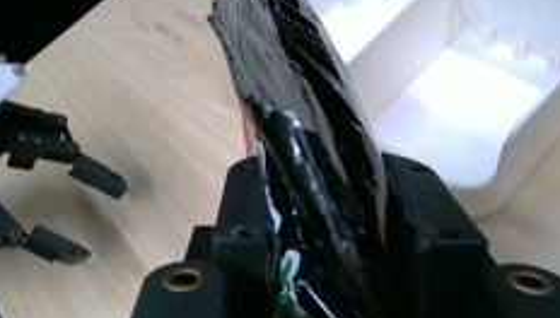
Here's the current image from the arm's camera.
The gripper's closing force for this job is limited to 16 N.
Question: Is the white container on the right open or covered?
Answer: The white container is open, and its interior is visible.

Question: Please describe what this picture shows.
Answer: A black gripper holds a shiny, crinkled black and grey packet above a light wooden surface, with an open white container on the right and black mechanical fingers on the left.

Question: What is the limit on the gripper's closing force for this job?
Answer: The closing force is limited to 16 N.

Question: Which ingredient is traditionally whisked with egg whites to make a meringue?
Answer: Sugar

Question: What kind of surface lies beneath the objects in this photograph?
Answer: The objects are above a light-coloured surface with a wood-grain appearance.

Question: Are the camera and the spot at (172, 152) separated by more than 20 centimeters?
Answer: Yes

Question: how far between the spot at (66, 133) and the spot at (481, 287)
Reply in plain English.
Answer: I get 35.8 centimeters.

